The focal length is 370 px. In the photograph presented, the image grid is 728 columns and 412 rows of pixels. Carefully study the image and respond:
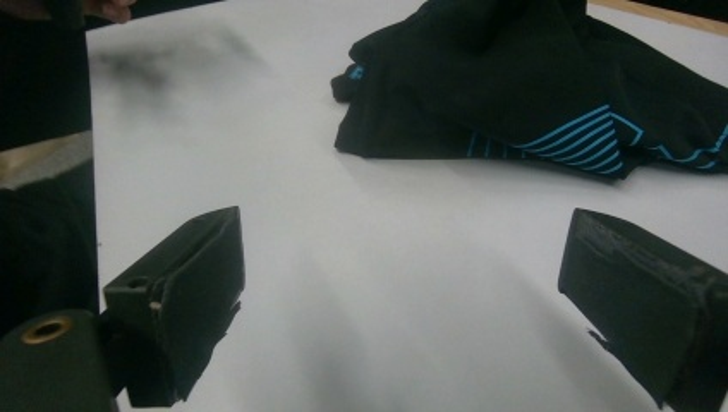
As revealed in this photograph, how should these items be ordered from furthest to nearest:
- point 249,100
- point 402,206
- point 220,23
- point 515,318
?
point 220,23, point 249,100, point 402,206, point 515,318

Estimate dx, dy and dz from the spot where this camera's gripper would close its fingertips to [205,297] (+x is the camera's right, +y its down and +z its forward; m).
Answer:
(-0.041, 0.010, -0.038)

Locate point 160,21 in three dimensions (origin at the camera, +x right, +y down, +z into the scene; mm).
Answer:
(-253, -232, 463)

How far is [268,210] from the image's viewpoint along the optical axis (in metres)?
0.211

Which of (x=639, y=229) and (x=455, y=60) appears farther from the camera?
(x=455, y=60)

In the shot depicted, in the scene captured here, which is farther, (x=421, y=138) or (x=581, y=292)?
(x=421, y=138)

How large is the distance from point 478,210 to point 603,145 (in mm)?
75

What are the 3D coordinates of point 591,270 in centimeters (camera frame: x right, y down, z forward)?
(5.1, 1.4, 8.2)

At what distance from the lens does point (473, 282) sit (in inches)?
6.63

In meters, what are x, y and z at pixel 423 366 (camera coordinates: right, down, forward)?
(0.024, 0.062, 0.144)

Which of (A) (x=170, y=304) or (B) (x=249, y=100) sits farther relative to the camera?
(B) (x=249, y=100)

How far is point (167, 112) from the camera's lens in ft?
0.980

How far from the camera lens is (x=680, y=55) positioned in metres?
0.303

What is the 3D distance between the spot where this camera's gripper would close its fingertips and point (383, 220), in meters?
0.086

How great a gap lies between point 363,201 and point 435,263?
0.056 metres

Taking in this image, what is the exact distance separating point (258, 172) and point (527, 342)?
175 millimetres

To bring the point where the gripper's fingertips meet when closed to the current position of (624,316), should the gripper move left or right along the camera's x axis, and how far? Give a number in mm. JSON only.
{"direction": "right", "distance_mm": 43}

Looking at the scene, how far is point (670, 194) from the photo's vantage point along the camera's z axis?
19.6 cm

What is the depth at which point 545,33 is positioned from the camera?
0.209m

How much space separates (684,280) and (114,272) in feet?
0.721

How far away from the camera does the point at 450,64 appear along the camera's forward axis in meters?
0.207

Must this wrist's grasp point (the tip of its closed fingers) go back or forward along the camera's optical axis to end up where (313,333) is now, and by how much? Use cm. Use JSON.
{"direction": "forward", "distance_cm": 4.4}

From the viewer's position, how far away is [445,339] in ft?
0.494

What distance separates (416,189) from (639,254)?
14.6cm

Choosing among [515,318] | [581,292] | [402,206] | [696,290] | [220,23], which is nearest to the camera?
[696,290]

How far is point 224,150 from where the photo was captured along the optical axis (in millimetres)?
255

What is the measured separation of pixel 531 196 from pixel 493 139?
0.037 meters
